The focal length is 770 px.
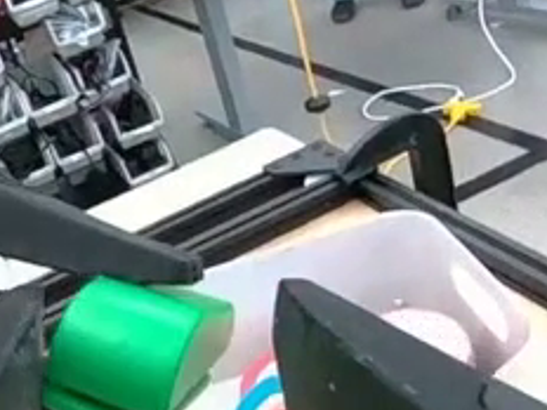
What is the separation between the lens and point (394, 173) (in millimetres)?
667

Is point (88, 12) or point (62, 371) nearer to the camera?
point (62, 371)

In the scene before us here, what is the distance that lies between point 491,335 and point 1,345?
13.76 inches

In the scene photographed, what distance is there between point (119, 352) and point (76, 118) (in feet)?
7.203

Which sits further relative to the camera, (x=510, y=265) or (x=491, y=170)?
(x=491, y=170)

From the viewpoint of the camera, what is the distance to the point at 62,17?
2072 millimetres

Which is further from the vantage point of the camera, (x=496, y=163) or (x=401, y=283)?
(x=496, y=163)

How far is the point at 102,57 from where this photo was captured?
218.3 centimetres

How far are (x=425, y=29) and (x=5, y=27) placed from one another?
1.865m

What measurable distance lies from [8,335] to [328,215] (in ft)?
1.847

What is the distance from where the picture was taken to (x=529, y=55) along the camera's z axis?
2895 mm

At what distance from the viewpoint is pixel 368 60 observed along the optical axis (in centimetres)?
321.9

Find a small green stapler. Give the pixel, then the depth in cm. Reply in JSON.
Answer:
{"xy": [130, 352], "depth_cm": 9.9}

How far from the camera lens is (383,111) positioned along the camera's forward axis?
110.54 inches

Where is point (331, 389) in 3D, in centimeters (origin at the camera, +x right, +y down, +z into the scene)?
(0.6, 2.1, 9.1)

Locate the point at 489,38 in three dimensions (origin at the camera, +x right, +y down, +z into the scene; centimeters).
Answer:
(76.9, -62.2, 310.4)

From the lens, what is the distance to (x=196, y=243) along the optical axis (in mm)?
618

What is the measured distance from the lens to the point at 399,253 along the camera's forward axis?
0.467m
